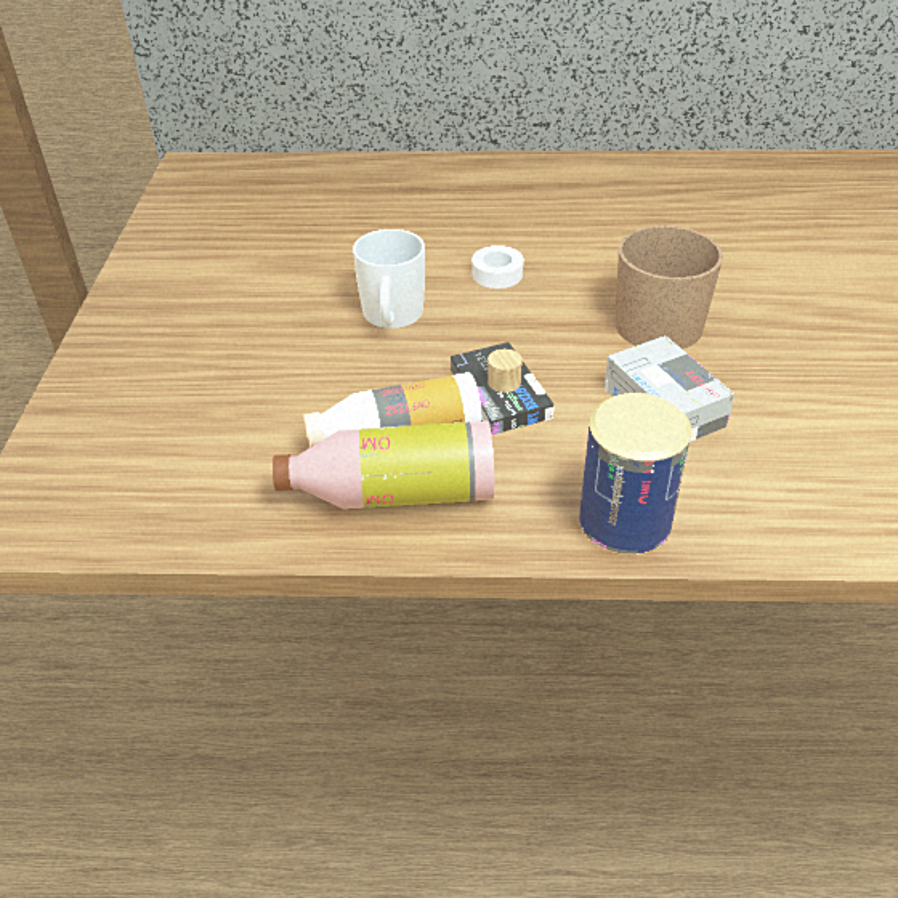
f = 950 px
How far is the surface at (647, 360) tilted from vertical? 90°
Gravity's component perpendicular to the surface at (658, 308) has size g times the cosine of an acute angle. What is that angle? 87°
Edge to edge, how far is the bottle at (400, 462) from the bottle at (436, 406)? 0.9 centimetres
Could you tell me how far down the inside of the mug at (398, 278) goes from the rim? 7.0 centimetres
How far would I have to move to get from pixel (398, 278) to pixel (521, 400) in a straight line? 18.4 centimetres
